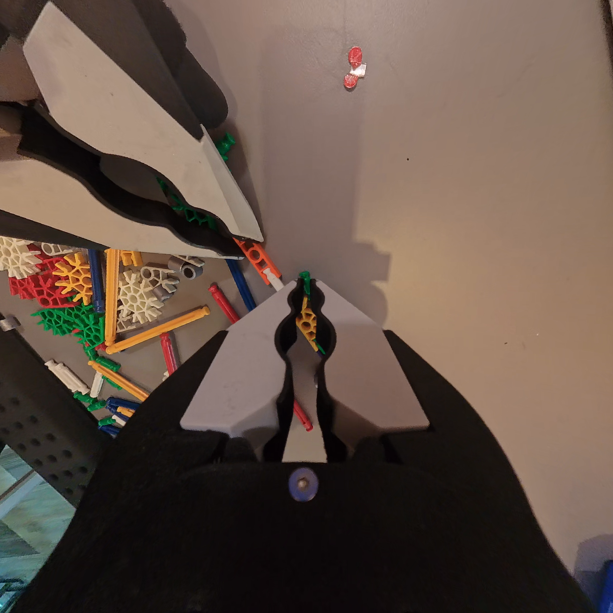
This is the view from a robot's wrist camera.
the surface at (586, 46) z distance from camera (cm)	10.2
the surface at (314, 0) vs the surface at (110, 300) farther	surface at (110, 300)
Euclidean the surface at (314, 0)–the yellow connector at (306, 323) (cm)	15.4
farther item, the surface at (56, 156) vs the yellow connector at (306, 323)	yellow connector at (306, 323)
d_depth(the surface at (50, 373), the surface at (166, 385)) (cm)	15.3
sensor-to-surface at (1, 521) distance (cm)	242.8
